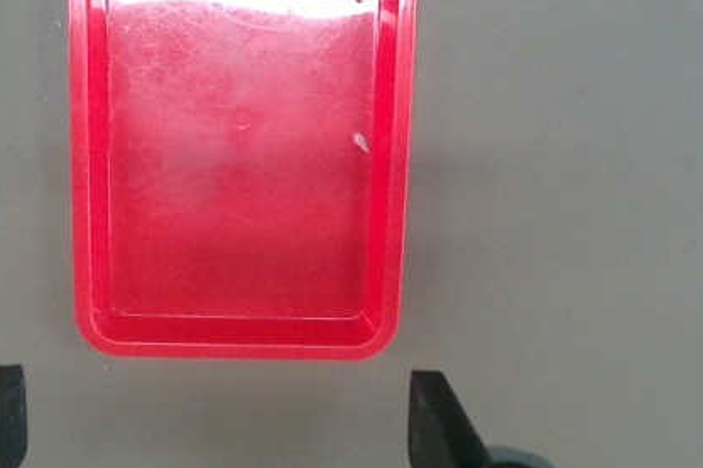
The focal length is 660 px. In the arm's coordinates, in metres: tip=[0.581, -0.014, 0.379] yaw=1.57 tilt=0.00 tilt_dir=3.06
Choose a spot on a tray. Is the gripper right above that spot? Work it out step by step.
Tray: pixel (242, 147)
Spot straight below the gripper: (250, 168)
Offset right in the picture ≈ -0.006 m
Offset up in the picture ≈ 0.017 m
Picture right, in the arm's axes = (cos(yaw), sin(yaw)) = (cos(1.57), sin(1.57)) = (0.001, 1.000)
Picture up, in the arm's axes = (-sin(yaw), cos(yaw)) = (-1.000, 0.001)
Move = offset right · picture right + offset up · picture up = -0.006 · (0.001, 1.000) + 0.017 · (-1.000, 0.001) = (-0.017, -0.006) m
Target = tip + move = (0.581, -0.014) + (-0.017, -0.006) = (0.564, -0.020) m
Length of the move = √((-0.017)² + (-0.006)²) = 0.018 m
Lined up (within 0.02 m)? 0.018 < 0.02, so yes
